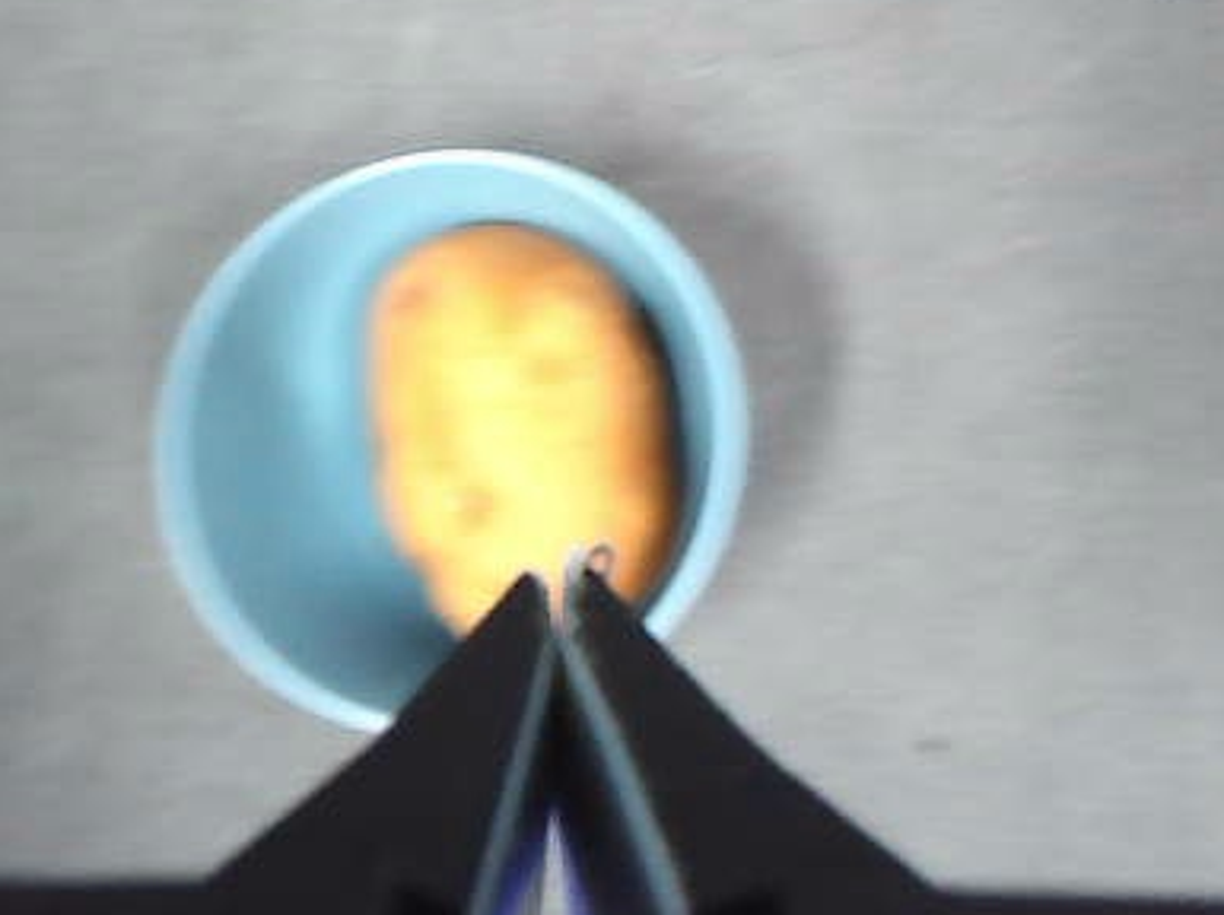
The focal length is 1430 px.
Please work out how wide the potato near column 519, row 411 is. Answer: I'd estimate 6.2 centimetres.
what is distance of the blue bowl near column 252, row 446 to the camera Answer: The camera is 32.3 centimetres from the blue bowl near column 252, row 446.
